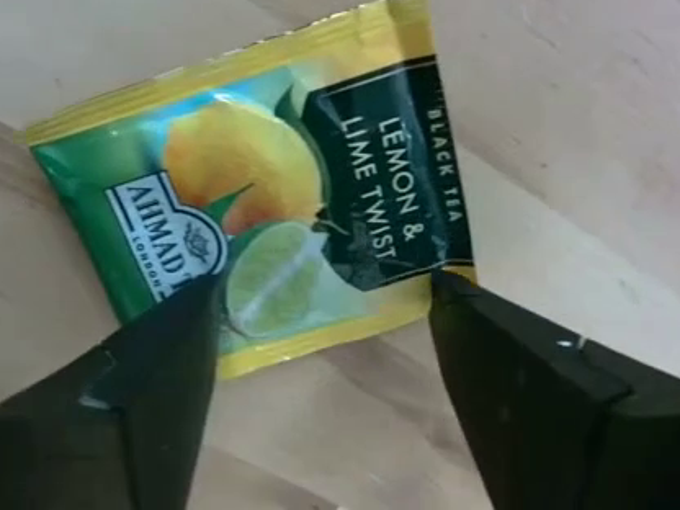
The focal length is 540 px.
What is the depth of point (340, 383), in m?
0.123
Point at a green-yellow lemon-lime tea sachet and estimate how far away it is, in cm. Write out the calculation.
Pixel: (257, 169)
Edge pixels: (95, 264), (452, 141)
Apparent size = √((452 − 95)² + (264 − 141)²) = 378 px
Real size ≈ 7.1 cm
Distance = focal length × real size / apparent size = 540 × 7.1 / 378 = 10.1 cm
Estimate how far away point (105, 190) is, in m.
0.098
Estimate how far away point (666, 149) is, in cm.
10.8
